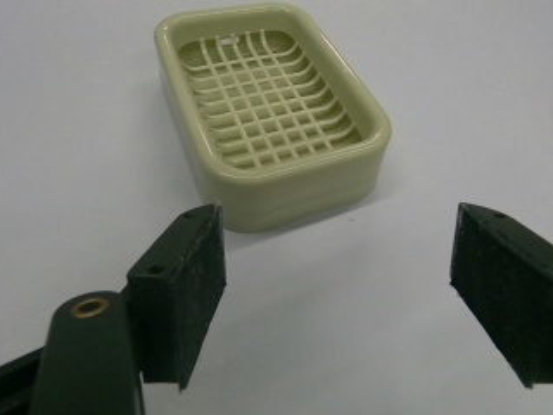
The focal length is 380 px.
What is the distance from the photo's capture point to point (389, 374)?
0.433 feet

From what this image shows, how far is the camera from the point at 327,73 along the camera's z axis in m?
0.19

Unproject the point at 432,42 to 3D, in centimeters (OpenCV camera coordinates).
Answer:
(11.1, -11.7, 25.8)

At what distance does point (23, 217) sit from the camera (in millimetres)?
164

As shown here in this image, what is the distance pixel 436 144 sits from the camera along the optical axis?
20.0 cm

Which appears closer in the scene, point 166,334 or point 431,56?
point 166,334

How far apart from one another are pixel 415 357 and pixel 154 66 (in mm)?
206

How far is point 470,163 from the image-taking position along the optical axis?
193 millimetres

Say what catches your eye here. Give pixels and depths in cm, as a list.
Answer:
- dish (273, 113): 18.2 cm

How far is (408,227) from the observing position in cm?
16.9

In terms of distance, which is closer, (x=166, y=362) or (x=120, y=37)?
(x=166, y=362)

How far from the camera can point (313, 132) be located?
0.18 metres

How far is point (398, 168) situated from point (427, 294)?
0.07 meters

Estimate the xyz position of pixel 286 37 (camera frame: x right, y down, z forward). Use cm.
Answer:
(0.6, -9.8, 21.5)

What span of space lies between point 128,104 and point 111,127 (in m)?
0.02

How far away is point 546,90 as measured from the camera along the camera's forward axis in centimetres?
23.4

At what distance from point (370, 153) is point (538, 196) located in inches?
3.93

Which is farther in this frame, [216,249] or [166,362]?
[216,249]
